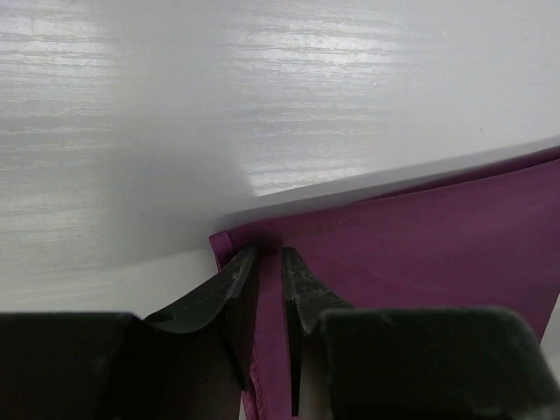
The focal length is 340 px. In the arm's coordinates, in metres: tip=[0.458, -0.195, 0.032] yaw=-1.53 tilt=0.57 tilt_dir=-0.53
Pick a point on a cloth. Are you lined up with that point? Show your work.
Cloth: pixel (469, 240)
Spot straight below the gripper: (265, 245)
Error right in the image ≈ 0.114 m
Error up in the image ≈ -0.014 m
Image right, in the arm's axes = (cos(yaw), sin(yaw)) = (cos(-1.53), sin(-1.53)) = (0.041, -0.999)
Image up, in the arm's axes = (-sin(yaw), cos(yaw)) = (0.999, 0.041)
Move = error right × image right + error up × image up = 0.114 × (0.041, -0.999) + (-0.014) × (0.999, 0.041) = (-0.009, -0.114) m
Target = tip + move = (0.458, -0.195) + (-0.009, -0.114) = (0.449, -0.309) m
Length of the move = √((-0.009)² + (-0.114)²) = 0.114 m
Lined up (within 0.02 m)? 0.114 ≥ 0.02, so no
